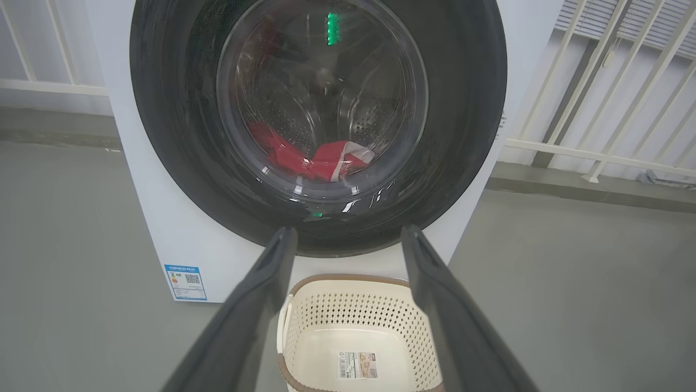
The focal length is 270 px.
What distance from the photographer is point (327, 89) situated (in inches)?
18.59

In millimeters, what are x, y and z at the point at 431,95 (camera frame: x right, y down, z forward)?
(118, -161, 373)

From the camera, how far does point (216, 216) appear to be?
48.9cm

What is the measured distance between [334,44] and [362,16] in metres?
0.066

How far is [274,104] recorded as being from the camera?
480mm

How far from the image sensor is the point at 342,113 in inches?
19.58

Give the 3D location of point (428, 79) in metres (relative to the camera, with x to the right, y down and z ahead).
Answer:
(0.112, -0.180, 0.366)

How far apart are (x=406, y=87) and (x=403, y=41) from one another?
2.73 inches

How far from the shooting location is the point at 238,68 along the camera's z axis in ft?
1.342

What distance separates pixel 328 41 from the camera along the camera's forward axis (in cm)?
40.8

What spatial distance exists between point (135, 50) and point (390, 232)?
0.452 m

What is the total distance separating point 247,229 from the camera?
496mm

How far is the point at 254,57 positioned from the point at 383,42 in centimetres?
20.3

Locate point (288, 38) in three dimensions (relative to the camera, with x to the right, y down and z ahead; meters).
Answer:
(-0.093, -0.266, 0.408)

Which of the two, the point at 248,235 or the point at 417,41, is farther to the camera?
the point at 248,235

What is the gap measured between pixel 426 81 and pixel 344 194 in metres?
0.224

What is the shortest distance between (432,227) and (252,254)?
0.375m

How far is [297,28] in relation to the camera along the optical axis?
395 millimetres

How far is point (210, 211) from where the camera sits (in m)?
0.483
